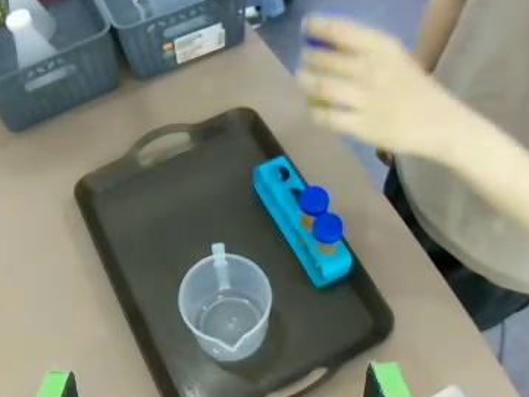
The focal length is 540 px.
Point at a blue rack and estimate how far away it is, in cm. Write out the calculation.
Position in the image: (290, 210)
Endpoints: (265, 162), (338, 278)
Apparent span = √((338 − 265)² + (278 − 162)²) = 137 px
Real span ≈ 17.6 cm
Distance = focal length × real span / apparent span = 540 × 17.6 / 137 = 69.4 cm
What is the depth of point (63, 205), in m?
0.75
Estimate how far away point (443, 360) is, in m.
0.60
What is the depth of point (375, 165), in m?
1.80
